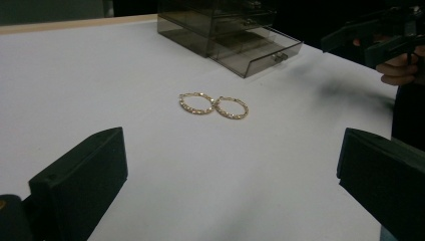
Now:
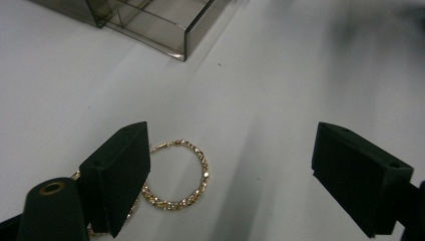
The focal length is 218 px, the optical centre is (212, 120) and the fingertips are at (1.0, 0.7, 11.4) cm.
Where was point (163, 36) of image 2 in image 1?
[237, 67]
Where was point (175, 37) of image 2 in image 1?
[243, 68]
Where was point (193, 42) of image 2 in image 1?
[250, 72]
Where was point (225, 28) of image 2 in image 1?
[267, 74]
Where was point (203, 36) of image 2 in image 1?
[255, 73]
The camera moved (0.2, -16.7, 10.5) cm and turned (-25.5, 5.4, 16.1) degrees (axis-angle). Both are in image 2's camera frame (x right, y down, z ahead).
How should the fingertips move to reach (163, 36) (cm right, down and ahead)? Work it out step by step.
Same point in image 1: (237, 67)
Lens distortion: small
With the camera's turn undone = (237, 67) rotated by (25.5, -5.4, -16.1) degrees = (184, -59)
Parallax in y = -59 − 36 = -95 px
Pixels from centre = -59 − 120 = -179 px
Depth = (focal length × move down − pixels from centre × move ahead) ÷ parallax = (218 × (-16.7) − (-179) × 10.5) ÷ (-95) = (-3640.6 − (-1879.5)) ÷ (-95) = -1761.1 ÷ (-95) = 18.5 cm
Right of the camera = (x − centre x) × depth ÷ focal length = (163 − 212) × 18.5 ÷ 218 = -4.2 cm
Down from the camera = (y − centre y) × depth ÷ focal length = (36 − 120) × 18.5 ÷ 218 = -7.1 cm
From the fingertips = (right, down, depth) − fingertips = (-4.2, -7.1, 18.5) − (1.0, 0.7, 11.4) = (-5.2, -7.8, 7.1) cm
If I closed now, would that point be between the fingertips? no
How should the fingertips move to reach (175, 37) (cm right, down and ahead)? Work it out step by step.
Same point in image 1: (243, 68)
Lens distortion: small
With the camera's turn undone = (243, 68) rotated by (25.5, -5.4, -16.1) degrees = (192, -60)
Parallax in y = -60 − 37 = -97 px
Pixels from centre = -60 − 120 = -180 px
Depth = (focal length × move down − pixels from centre × move ahead) ÷ parallax = (218 × (-16.7) − (-180) × 10.5) ÷ (-97) = (-3640.6 − (-1890)) ÷ (-97) = -1750.6 ÷ (-97) = 18.0 cm
Right of the camera = (x − centre x) × depth ÷ focal length = (175 − 212) × 18.0 ÷ 218 = -3.1 cm
Down from the camera = (y − centre y) × depth ÷ focal length = (37 − 120) × 18.0 ÷ 218 = -6.9 cm
From the fingertips = (right, down, depth) − fingertips = (-3.1, -6.9, 18.0) − (1.0, 0.7, 11.4) = (-4.1, -7.6, 6.6) cm
If I closed now, would that point be between the fingertips? no
